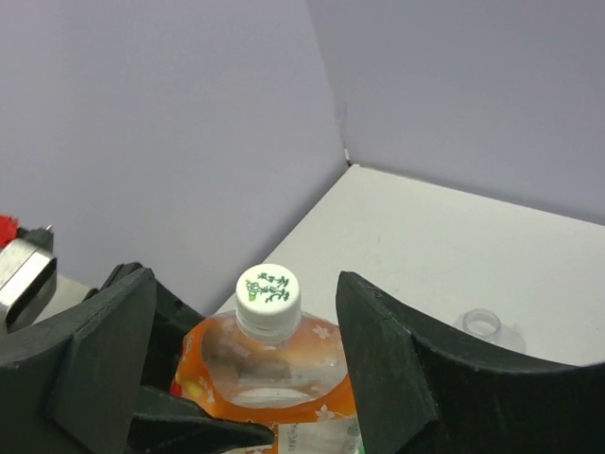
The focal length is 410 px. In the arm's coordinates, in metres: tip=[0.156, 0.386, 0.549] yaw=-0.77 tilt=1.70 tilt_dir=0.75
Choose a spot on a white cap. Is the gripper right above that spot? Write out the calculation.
White cap: pixel (267, 288)
Where the gripper would land: (305, 383)
Gap right in the image ≈ -0.002 m
Gap up in the image ≈ 0.023 m
Image right, in the arm's axes = (cos(yaw), sin(yaw)) = (cos(-0.77), sin(-0.77)) = (0.718, -0.696)
Image up, in the arm's axes = (-sin(yaw), cos(yaw)) = (0.696, 0.718)
Move = gap right × image right + gap up × image up = -0.002 × (0.718, -0.696) + 0.023 × (0.696, 0.718) = (0.015, 0.018) m
New position = tip + move = (0.156, 0.386) + (0.015, 0.018) = (0.171, 0.404) m
Length of the move = √(0.015² + 0.018²) = 0.023 m
Lined up (within 0.02 m)? 0.023 ≥ 0.02, so no
